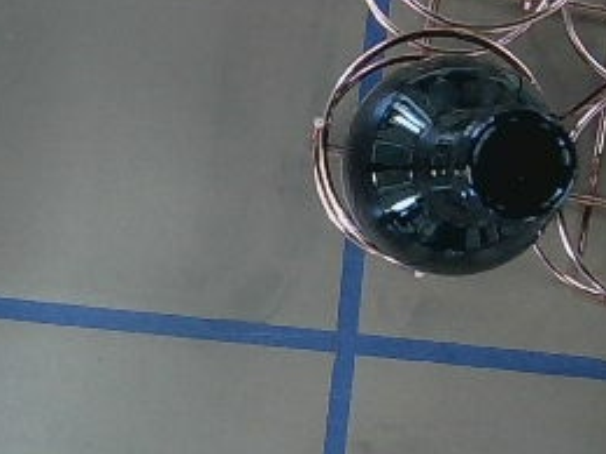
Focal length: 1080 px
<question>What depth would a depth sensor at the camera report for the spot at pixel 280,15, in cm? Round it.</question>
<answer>50 cm</answer>
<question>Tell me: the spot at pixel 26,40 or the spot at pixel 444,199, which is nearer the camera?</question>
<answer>The spot at pixel 444,199</answer>
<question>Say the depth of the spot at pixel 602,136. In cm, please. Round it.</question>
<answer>50 cm</answer>
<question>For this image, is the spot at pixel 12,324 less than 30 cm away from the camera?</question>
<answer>Nope</answer>
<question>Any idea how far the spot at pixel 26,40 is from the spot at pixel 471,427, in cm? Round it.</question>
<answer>27 cm</answer>
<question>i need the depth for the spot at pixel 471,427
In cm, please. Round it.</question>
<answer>50 cm</answer>
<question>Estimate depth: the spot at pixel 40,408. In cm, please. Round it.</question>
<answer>50 cm</answer>
